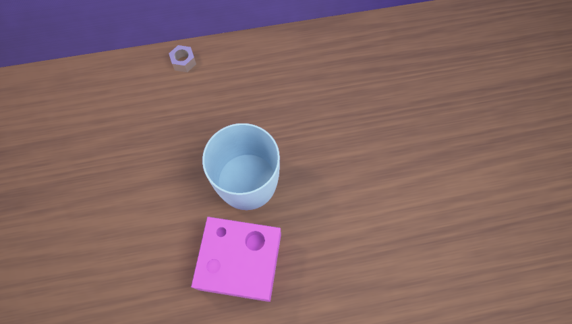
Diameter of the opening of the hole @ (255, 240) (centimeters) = 2.2 cm
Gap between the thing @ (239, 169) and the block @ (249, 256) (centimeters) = 2.0 cm
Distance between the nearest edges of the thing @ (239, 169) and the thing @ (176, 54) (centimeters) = 15.0 cm
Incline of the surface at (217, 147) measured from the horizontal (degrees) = 88°
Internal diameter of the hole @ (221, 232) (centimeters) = 1.2 cm
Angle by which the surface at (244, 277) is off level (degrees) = 0°
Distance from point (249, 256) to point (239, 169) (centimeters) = 12.4 cm
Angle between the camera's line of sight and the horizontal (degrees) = 68°
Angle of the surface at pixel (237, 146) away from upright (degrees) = 5°
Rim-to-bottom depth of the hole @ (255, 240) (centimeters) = 1.9 cm
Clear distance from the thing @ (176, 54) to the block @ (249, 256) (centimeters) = 22.9 cm
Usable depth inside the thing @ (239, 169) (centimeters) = 7.8 cm
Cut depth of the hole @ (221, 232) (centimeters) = 1.4 cm
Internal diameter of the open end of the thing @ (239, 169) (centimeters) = 8.1 cm
